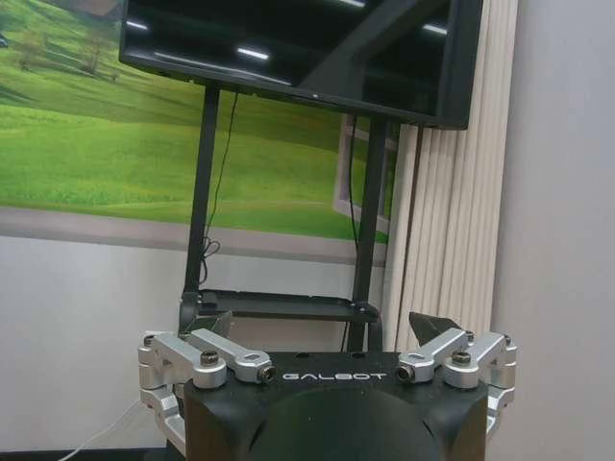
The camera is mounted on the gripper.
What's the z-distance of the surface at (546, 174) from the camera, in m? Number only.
1.123
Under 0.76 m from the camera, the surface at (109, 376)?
No
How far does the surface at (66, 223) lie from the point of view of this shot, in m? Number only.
1.096
